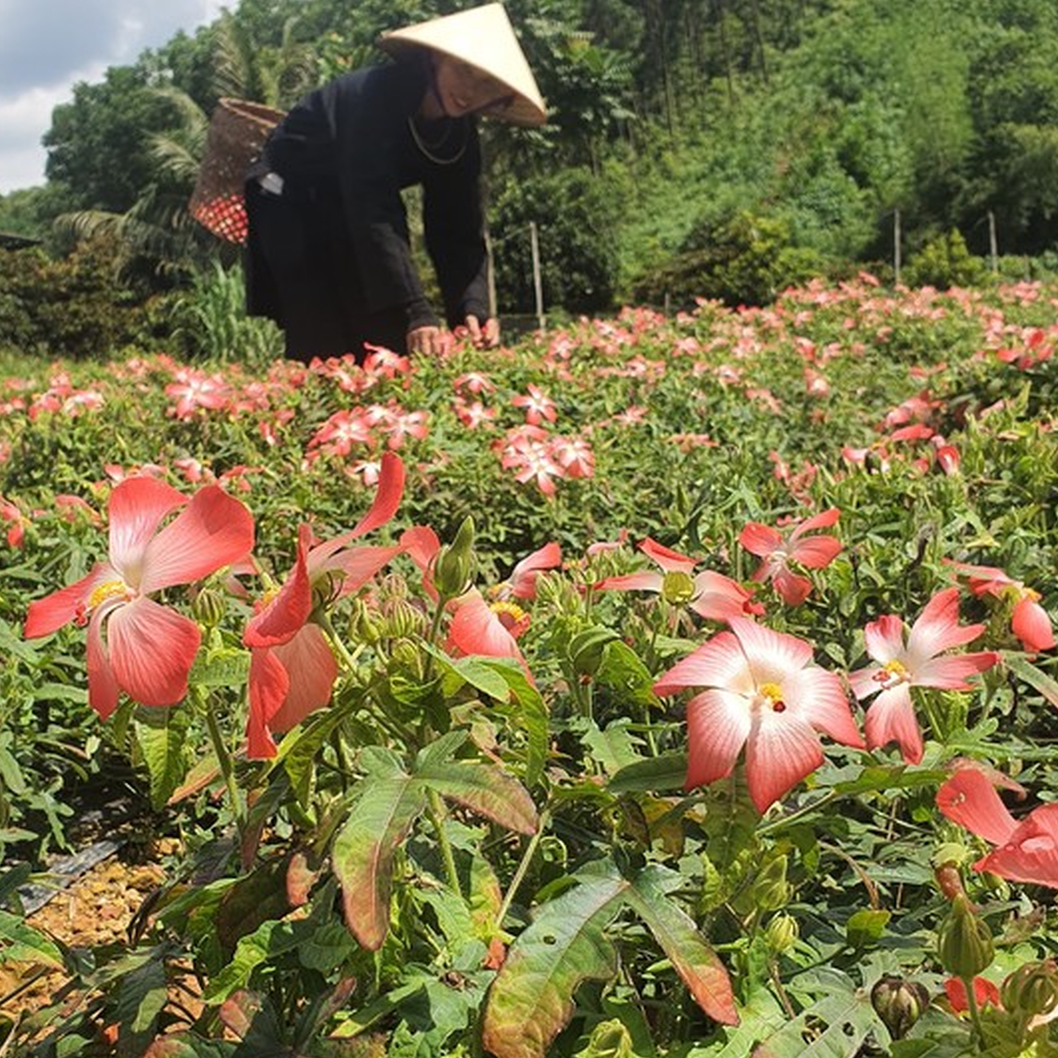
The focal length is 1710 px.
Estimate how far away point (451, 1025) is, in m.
1.509
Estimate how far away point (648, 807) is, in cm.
154.6
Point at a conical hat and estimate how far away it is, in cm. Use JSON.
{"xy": [479, 52], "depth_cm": 404.2}
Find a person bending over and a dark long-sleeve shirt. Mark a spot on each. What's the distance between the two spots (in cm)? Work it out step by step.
Person bending over: at (365, 180), depth ≈ 404.9 cm
Dark long-sleeve shirt: at (371, 180), depth ≈ 405.4 cm
Difference in the image plane ≈ 1.4 cm
Depth difference = 405.4 - 404.9 = 0.5 cm
Straight-line distance = √(difference in the image plane² + depth difference²) = √(1.4² + 0.5²) = 1.5 cm
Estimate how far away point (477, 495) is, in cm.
288.0
